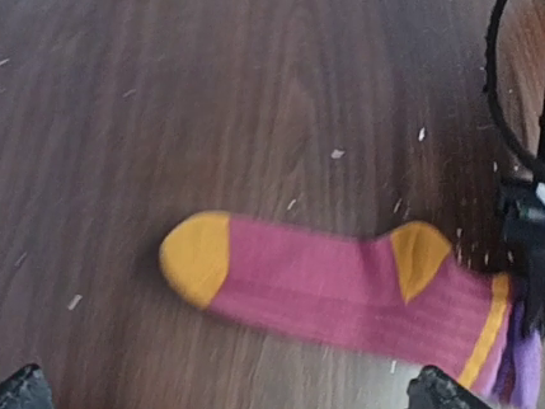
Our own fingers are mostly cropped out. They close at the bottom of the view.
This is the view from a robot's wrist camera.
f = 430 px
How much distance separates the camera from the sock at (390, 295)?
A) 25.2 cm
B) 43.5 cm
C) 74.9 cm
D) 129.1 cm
A) 25.2 cm

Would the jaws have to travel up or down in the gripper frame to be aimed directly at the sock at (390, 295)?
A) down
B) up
A) down

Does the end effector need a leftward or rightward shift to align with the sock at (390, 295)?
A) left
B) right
B) right

